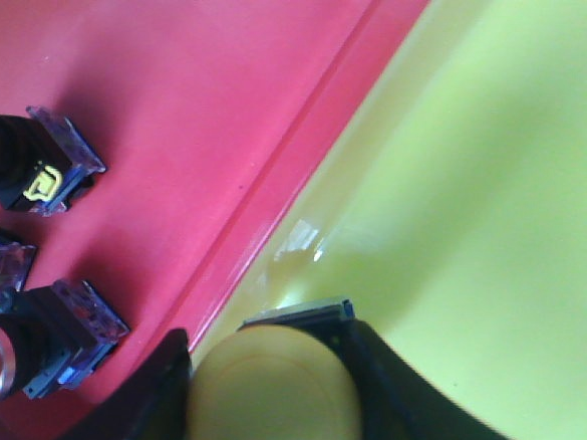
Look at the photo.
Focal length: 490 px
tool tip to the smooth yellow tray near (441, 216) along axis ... 8.2 centimeters
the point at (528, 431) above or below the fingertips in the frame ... below
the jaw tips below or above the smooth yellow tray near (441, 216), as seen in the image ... below
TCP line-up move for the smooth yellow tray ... right 6.4 centimeters; up 0.9 centimeters
